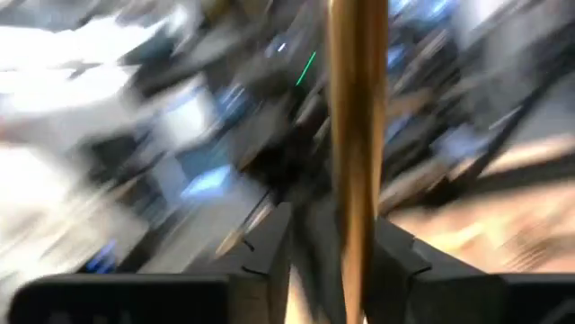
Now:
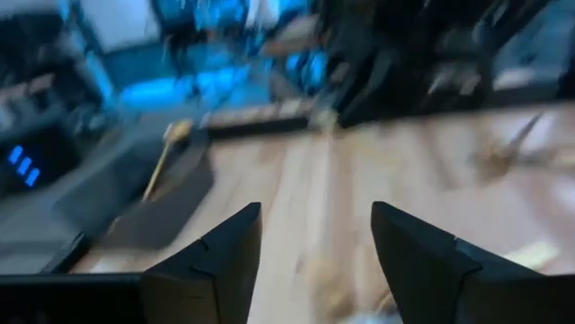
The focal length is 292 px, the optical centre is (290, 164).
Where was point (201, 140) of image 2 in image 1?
hidden
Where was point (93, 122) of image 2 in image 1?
[160, 219]
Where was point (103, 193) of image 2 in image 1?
hidden
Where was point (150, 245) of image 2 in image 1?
out of view
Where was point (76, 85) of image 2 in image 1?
[147, 189]
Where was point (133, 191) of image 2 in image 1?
hidden
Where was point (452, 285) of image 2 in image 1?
on the gripper
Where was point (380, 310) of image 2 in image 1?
out of view
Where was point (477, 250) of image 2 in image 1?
on the gripper
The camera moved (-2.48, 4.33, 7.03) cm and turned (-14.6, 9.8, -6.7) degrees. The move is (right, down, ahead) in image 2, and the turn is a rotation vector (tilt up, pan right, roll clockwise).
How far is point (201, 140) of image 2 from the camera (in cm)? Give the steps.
In image 1: hidden, so can't triangulate
Estimated depth: about 46.5 cm
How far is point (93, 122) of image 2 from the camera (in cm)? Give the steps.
In image 1: (160, 219)
Lens distortion: small
Corrected for the turn = (160, 219) rotated by (14.6, -9.8, 6.7) degrees = (94, 126)
Parallax in y = 126 - 122 = 4 px, too small to triangulate
Estimated depth: about 346.0 cm
